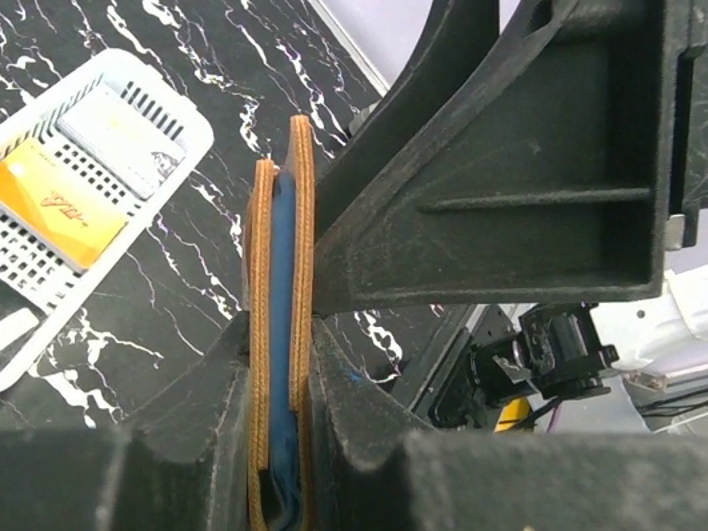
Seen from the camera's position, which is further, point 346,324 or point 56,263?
point 346,324

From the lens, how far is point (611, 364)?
50.0 centimetres

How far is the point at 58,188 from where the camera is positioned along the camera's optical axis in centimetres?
36.9

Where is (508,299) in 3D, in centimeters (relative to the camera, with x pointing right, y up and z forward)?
(3.6, -0.8, 14.0)

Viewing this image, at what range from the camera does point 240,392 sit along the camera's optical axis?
3.63 inches

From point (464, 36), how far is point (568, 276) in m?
0.083

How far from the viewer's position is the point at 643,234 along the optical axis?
0.135 m

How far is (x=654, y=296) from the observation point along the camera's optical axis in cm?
13.5

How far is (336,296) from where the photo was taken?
137mm

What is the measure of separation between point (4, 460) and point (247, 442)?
0.070 m

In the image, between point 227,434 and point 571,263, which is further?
point 571,263

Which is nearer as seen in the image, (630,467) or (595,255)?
(630,467)

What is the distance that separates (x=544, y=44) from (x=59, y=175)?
1.134 feet

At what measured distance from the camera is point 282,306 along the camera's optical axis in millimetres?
104

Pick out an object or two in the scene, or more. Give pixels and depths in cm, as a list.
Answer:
- credit cards (54,206): 36.2 cm
- basket (174,103): 44.6 cm
- card holder (302,212): 10.6 cm

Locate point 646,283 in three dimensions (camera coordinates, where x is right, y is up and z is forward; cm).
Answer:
(6.4, -0.4, 13.5)

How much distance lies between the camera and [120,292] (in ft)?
1.279

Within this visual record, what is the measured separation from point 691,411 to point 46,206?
83.9 cm
